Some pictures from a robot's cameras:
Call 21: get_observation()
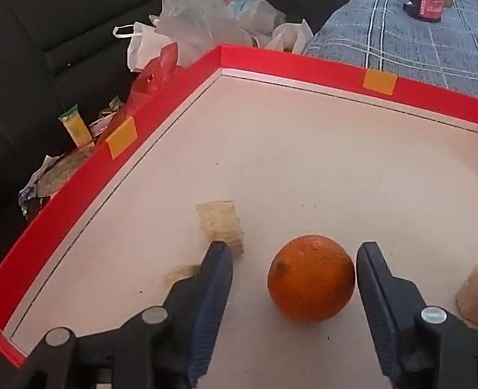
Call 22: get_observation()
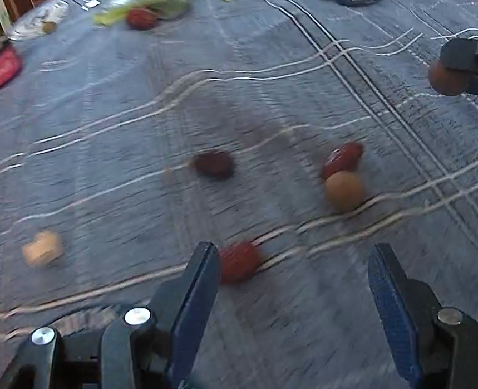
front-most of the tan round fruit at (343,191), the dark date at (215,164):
tan round fruit
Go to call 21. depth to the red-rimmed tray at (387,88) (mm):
237
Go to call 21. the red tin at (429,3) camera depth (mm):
396
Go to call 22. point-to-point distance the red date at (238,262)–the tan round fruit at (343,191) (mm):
66
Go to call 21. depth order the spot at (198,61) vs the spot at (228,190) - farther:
spot at (198,61)
